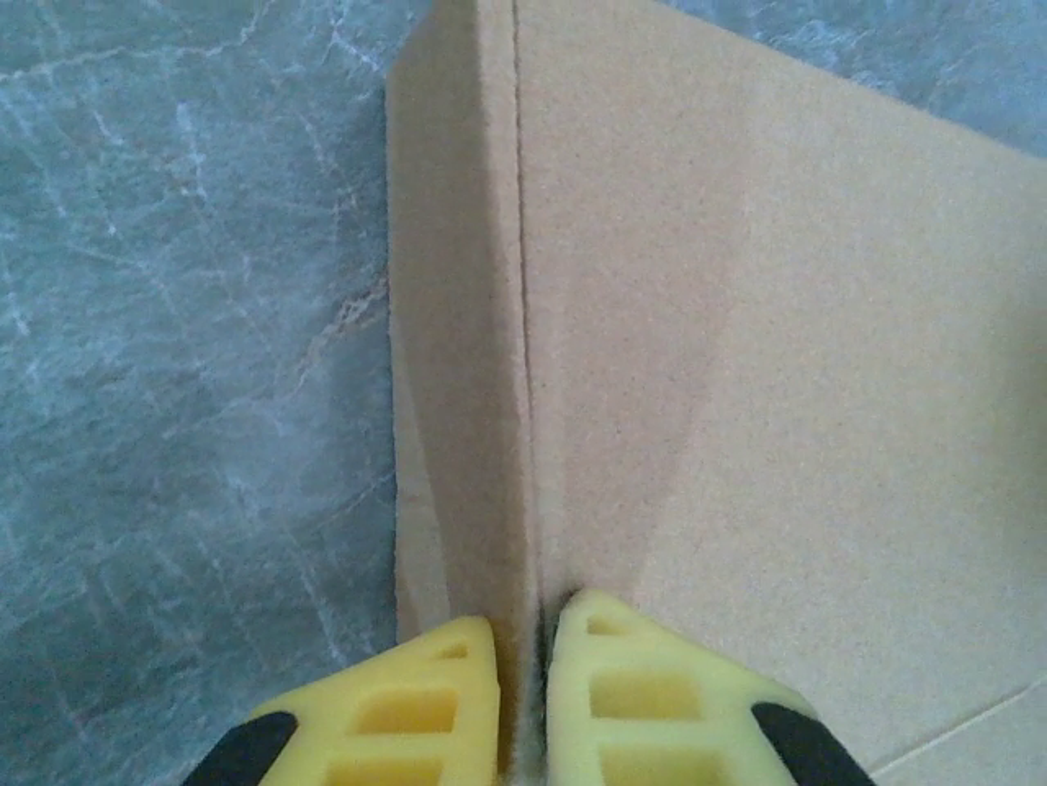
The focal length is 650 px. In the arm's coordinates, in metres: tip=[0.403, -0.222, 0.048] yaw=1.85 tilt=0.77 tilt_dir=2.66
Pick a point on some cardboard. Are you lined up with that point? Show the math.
Cardboard: at (717, 295)
Spot straight below the gripper: (423, 590)
Offset right in the picture ≈ 0.034 m
Offset up in the picture ≈ 0.052 m
Picture right, in the arm's axes = (cos(yaw), sin(yaw)) = (cos(1.85), sin(1.85)) = (-0.276, 0.961)
Picture up, in the arm's axes = (-sin(yaw), cos(yaw)) = (-0.961, -0.276)
Move = offset right × picture right + offset up × picture up = 0.034 × (-0.276, 0.961) + 0.052 × (-0.961, -0.276) = (-0.059, 0.018) m
Goal = tip + move = (0.403, -0.222) + (-0.059, 0.018) = (0.344, -0.204) m
Distance to move = √((-0.059)² + 0.018²) = 0.062 m
Lined up (within 0.02 m)? 0.062 ≥ 0.02, so no
